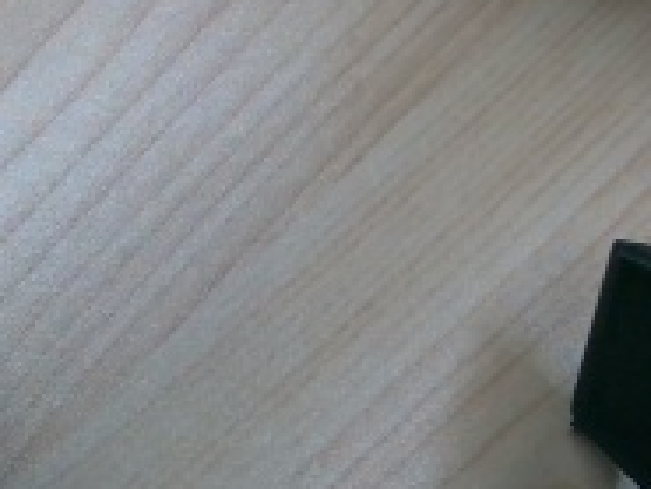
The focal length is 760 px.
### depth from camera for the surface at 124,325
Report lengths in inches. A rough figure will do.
5

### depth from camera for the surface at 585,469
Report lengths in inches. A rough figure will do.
5

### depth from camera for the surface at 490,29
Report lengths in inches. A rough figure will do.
6

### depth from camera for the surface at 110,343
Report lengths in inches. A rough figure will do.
5

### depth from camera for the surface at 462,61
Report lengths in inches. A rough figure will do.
6

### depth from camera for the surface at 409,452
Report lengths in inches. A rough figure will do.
5

